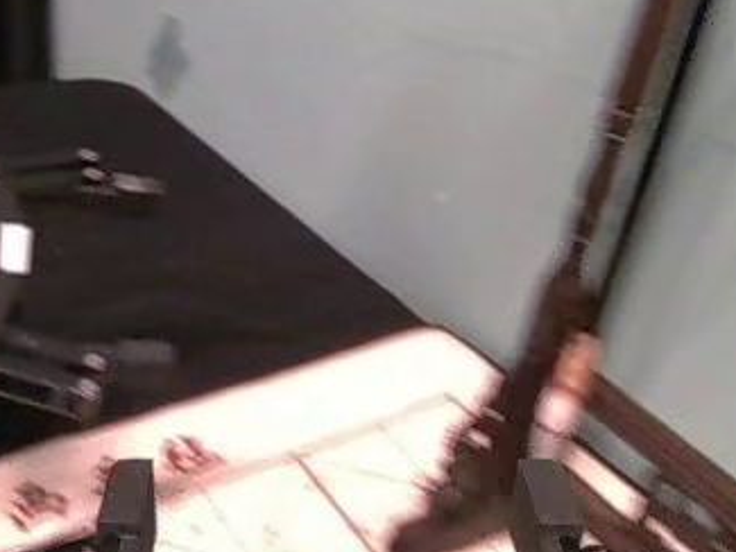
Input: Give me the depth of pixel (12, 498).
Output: 37.9 centimeters
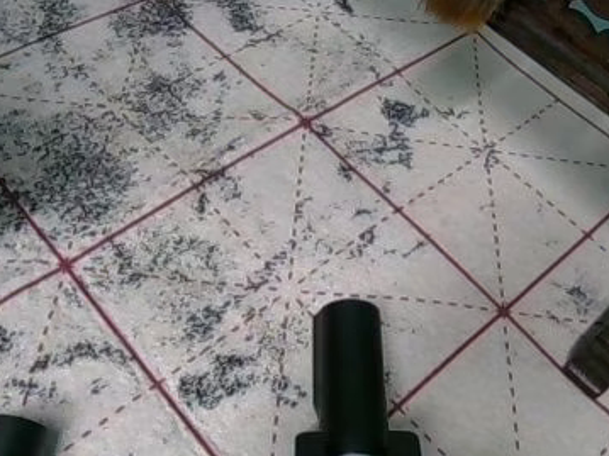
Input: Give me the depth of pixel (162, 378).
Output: 19.6 centimeters
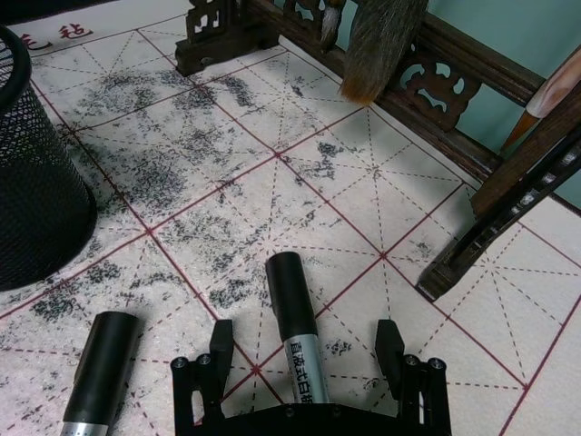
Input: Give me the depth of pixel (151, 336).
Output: 17.9 centimeters
